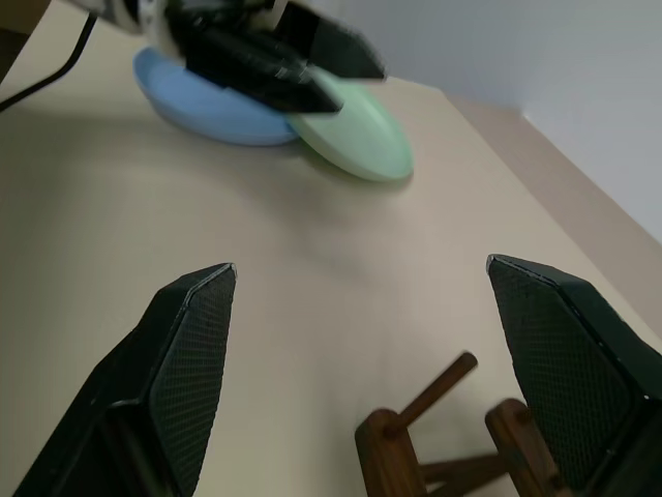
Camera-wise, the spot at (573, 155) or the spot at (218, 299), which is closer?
The spot at (218, 299).
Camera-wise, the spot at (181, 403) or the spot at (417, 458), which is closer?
The spot at (181, 403).
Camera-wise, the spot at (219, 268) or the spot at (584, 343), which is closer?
The spot at (584, 343).
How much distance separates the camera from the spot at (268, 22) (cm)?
22.7 cm.
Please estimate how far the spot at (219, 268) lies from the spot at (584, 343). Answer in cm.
7.2 cm.
